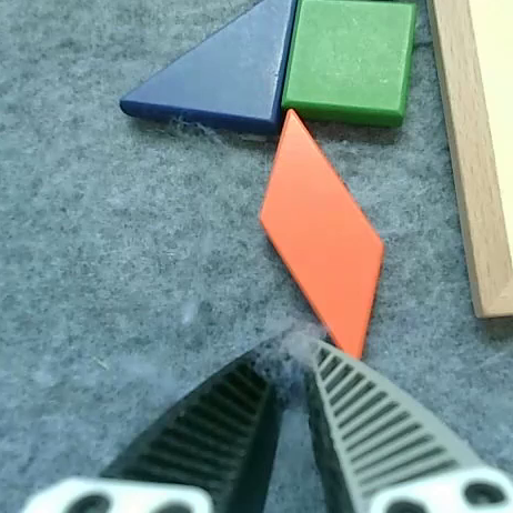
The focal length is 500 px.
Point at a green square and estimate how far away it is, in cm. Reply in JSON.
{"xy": [349, 59], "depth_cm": 14.0}
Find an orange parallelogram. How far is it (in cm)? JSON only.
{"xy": [323, 248], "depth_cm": 13.1}
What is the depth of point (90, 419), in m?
0.137
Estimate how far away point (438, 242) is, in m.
0.139
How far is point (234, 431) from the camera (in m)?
0.097
